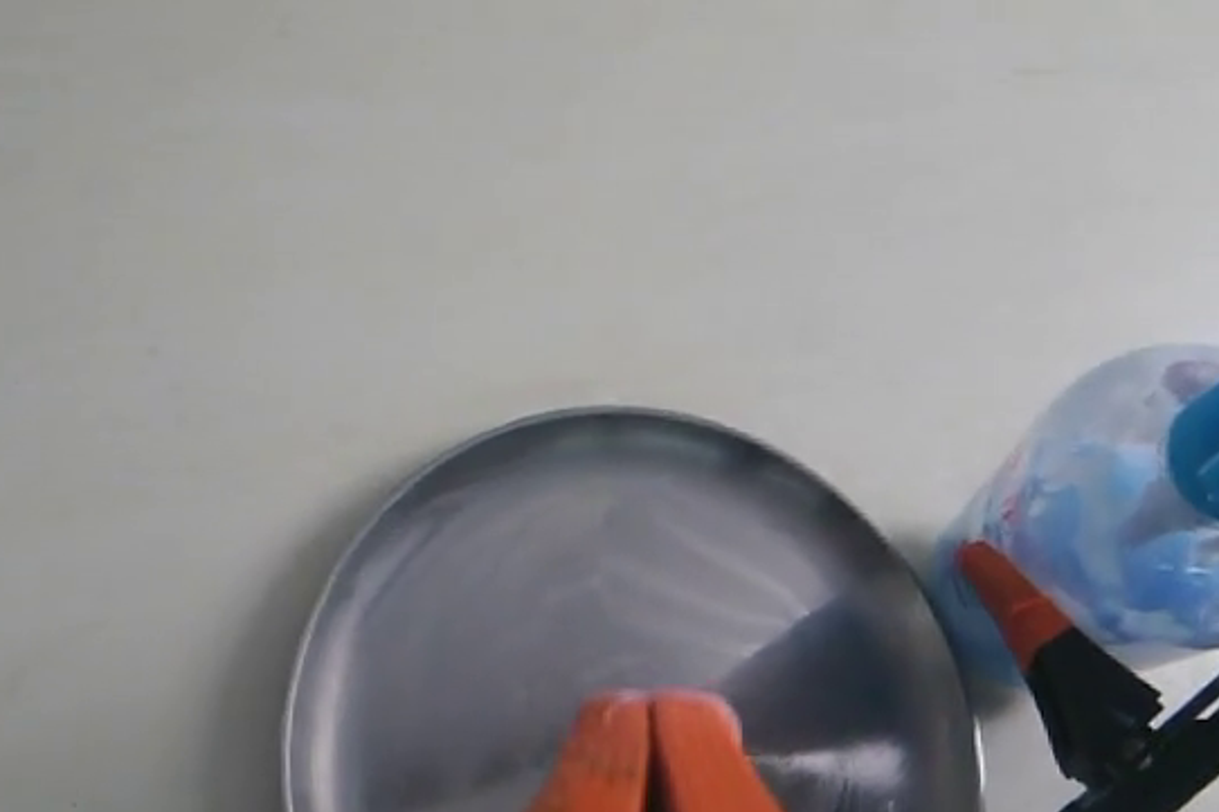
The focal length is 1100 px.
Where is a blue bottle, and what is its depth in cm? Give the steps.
Position in the image: (1179, 495)
Edge pixels: (1131, 354), (1191, 651)
Span in pixels = sqrt((1191 - 1131)^2 + (651 - 354)^2) = 303 px
Physical span: about 8.6 cm
Distance = focal length * physical span / span in pixels = 1100 * 8.6 / 303 = 31.2 cm
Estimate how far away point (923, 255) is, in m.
0.558
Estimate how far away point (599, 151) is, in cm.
53.0
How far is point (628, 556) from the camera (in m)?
0.444
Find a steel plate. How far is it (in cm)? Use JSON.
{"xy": [579, 552], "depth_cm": 43.9}
